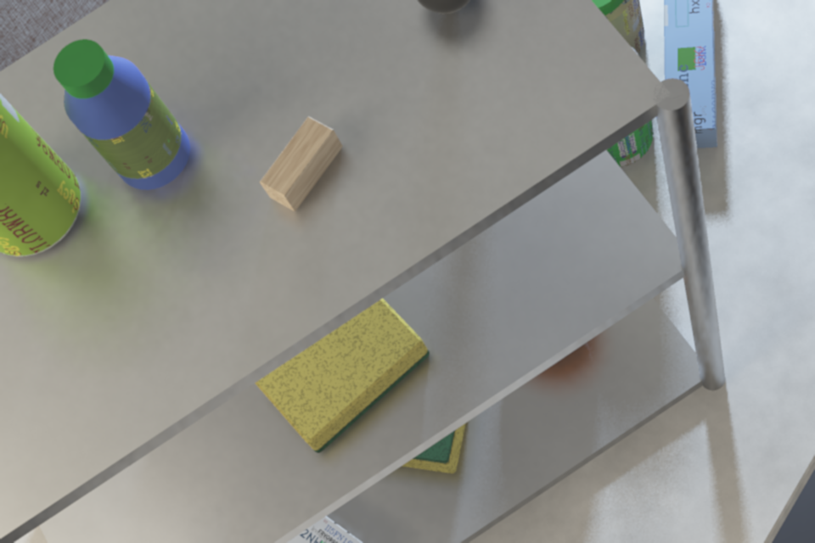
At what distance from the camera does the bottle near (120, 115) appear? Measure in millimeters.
The bottle near (120, 115) sits about 855 mm away.

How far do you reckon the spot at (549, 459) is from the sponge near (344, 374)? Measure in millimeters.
Roughly 284 mm.

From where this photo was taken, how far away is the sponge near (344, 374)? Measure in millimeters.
I'd say 1080 mm.

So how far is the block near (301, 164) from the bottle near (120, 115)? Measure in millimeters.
105 mm

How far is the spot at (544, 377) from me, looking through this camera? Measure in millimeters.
The spot at (544, 377) sits about 1326 mm away.

